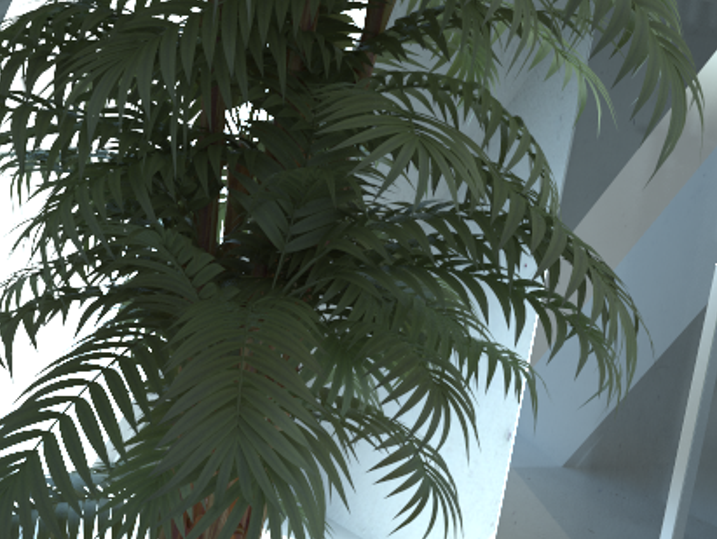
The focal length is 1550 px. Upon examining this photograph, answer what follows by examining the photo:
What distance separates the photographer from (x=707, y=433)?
2.79 meters

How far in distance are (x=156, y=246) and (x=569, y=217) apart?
1.62 meters

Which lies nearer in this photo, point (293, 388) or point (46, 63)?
point (293, 388)

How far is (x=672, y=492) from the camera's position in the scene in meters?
2.67

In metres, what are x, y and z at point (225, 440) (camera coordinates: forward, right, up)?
(1.38, -0.11, -0.15)

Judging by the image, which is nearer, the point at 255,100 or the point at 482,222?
the point at 482,222

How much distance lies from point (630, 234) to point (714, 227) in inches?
8.7

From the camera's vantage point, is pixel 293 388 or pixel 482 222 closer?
pixel 293 388

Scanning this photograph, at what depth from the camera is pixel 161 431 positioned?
1684 millimetres

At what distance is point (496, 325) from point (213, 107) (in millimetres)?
1633

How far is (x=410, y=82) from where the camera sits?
5.82ft

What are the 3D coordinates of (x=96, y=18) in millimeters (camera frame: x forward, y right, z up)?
(1569, -254, 247)

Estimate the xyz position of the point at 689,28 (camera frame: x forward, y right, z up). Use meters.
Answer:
(2.90, 0.63, 0.46)

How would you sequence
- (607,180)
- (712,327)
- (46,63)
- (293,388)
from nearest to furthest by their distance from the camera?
(293,388) → (46,63) → (712,327) → (607,180)

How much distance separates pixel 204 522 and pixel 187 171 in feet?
1.69

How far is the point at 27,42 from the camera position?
5.43 ft

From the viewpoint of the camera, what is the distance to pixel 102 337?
5.72 ft

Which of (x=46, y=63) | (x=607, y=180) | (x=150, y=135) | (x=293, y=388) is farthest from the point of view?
(x=607, y=180)

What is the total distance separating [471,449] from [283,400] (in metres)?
1.98

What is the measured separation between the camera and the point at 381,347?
5.17ft

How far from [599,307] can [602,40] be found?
26 centimetres

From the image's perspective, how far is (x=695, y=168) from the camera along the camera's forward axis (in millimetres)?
2864

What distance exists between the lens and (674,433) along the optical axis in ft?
9.37
